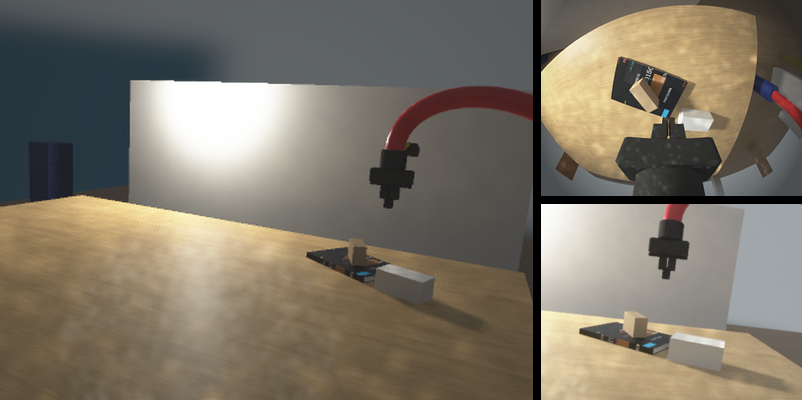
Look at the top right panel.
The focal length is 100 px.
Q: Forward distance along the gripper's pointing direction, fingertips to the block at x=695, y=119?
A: About 11.8 cm along the axis.
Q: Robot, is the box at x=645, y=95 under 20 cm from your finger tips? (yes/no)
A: yes
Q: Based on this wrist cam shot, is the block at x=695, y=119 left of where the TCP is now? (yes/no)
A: no
